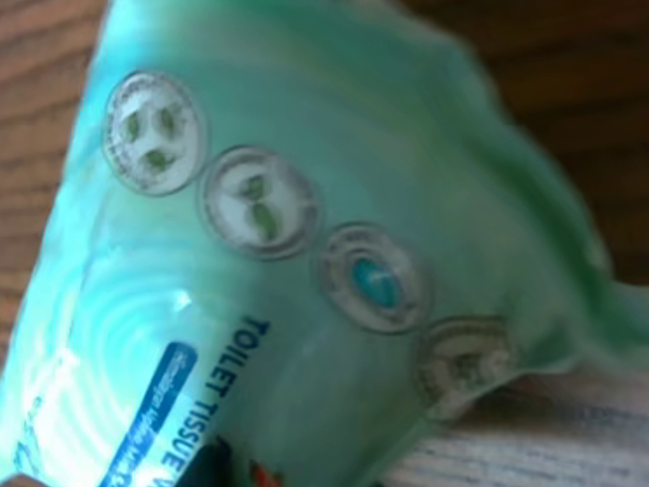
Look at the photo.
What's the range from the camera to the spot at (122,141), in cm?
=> 7.7
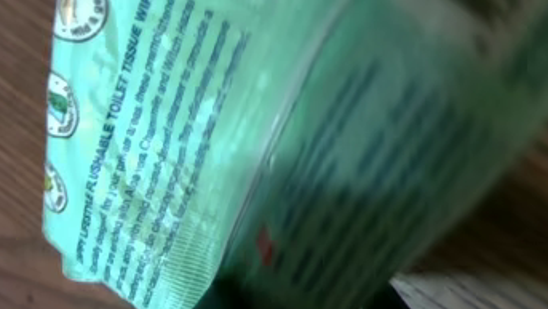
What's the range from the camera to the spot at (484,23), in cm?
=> 7.2
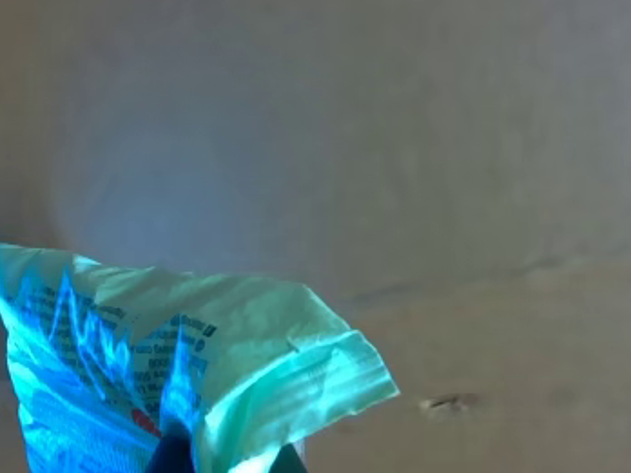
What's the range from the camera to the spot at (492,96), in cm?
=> 19.3
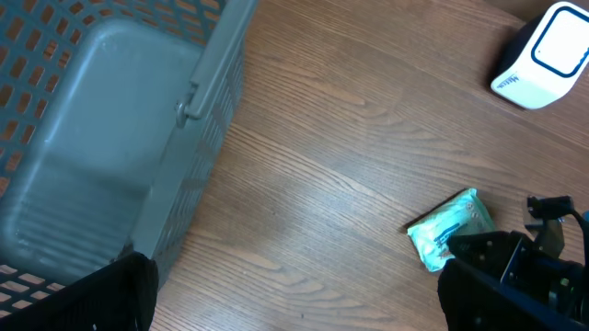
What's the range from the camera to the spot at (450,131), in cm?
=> 47.6
